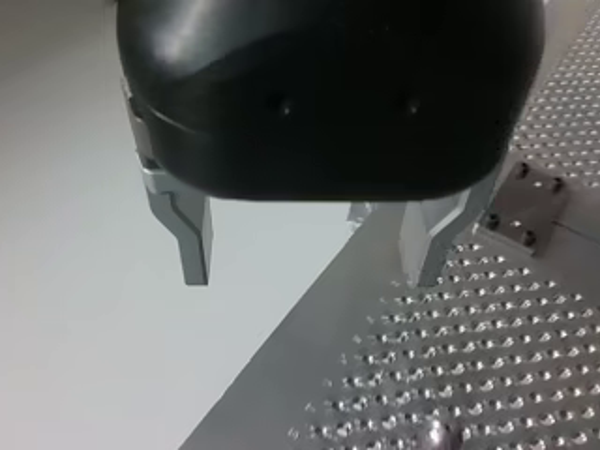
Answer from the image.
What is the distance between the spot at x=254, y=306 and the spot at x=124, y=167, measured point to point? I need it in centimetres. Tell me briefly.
Looks like 18.3 cm.
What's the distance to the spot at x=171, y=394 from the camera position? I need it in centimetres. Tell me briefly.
Roughly 34.7 cm.
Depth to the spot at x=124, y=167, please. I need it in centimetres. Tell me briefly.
The spot at x=124, y=167 sits about 48.8 cm away.
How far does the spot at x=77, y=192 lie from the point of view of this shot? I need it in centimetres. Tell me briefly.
Around 46.2 cm.
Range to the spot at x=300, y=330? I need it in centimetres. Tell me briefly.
The camera is 38.6 cm from the spot at x=300, y=330.
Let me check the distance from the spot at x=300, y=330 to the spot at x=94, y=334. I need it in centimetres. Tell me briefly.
Just about 13.8 cm.
